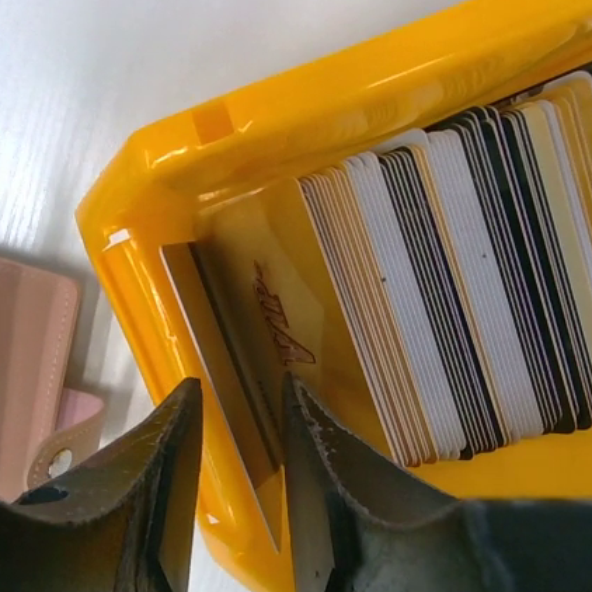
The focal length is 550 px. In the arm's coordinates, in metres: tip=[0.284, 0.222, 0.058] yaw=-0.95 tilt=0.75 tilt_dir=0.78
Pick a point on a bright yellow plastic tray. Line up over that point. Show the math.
Bright yellow plastic tray: pixel (542, 25)
Where the gripper would land: (256, 365)
Gap right in the picture ≈ 0.060 m
Gap up in the picture ≈ 0.080 m
Picture right, in the arm's axes = (cos(yaw), sin(yaw)) = (cos(-0.95), sin(-0.95)) = (0.582, -0.813)
Picture up, in the arm's axes = (-sin(yaw), cos(yaw)) = (0.813, 0.582)
Move = gap right * picture right + gap up * picture up = 0.060 * (0.582, -0.813) + 0.080 * (0.813, 0.582) = (0.100, -0.002) m
Target = tip + move = (0.284, 0.222) + (0.100, -0.002) = (0.384, 0.220) m
Length of the move = sqrt(0.100^2 + (-0.002)^2) = 0.100 m
Lined up to begin with (within 0.02 m)? 0.100 >= 0.02, so no
